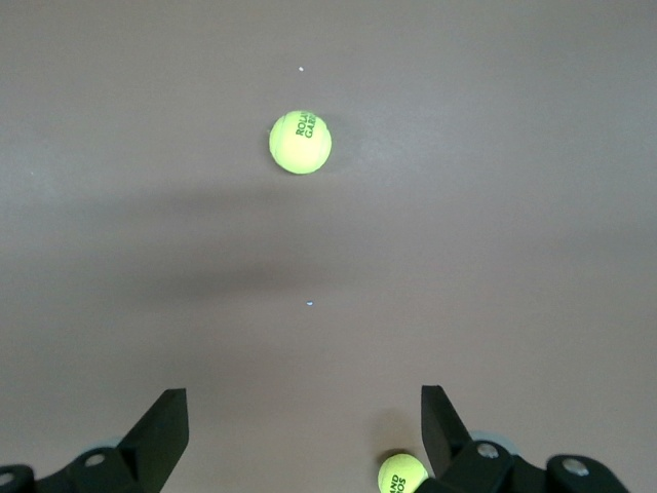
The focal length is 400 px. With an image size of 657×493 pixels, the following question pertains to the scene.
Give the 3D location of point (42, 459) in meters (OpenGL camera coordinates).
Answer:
(-0.396, -0.290, -0.541)

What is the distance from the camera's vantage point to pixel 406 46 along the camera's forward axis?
17.92 inches

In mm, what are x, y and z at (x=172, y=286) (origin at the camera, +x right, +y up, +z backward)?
(-199, -48, -500)

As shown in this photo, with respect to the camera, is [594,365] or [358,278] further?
[594,365]

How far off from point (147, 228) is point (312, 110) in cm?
24.6

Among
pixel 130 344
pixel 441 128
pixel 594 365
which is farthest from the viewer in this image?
pixel 594 365

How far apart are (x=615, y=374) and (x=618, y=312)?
0.301 feet

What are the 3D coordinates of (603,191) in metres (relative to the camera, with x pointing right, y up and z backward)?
(0.345, 0.072, -0.498)

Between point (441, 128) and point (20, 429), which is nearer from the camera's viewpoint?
point (441, 128)

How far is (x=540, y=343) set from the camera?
53.7 centimetres

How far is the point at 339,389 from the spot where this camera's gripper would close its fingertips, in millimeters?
397

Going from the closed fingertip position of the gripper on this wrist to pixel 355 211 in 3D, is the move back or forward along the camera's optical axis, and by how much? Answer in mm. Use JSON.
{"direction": "forward", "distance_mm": 327}

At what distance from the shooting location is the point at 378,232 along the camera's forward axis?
1.631 ft

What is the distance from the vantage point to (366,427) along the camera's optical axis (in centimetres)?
55.1

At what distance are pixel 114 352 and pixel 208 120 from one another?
1.058 ft

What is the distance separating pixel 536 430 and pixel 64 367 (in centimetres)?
65.4

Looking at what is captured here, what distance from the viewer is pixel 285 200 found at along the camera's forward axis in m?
0.48

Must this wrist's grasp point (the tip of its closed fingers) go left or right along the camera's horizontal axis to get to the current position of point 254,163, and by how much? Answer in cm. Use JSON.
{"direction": "left", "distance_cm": 8.1}

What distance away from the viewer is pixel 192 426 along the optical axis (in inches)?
21.28

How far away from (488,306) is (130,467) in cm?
49.0

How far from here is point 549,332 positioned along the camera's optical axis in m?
0.53

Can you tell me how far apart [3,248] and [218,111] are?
31.4 cm

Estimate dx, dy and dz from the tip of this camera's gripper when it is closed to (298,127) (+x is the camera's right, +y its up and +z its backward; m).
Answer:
(-0.023, 0.184, -0.248)

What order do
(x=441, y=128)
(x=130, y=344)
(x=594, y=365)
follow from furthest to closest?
(x=594, y=365) > (x=130, y=344) > (x=441, y=128)

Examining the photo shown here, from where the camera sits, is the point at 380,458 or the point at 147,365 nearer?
the point at 147,365

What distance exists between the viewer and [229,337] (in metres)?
0.52

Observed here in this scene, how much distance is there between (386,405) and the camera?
1.790 ft
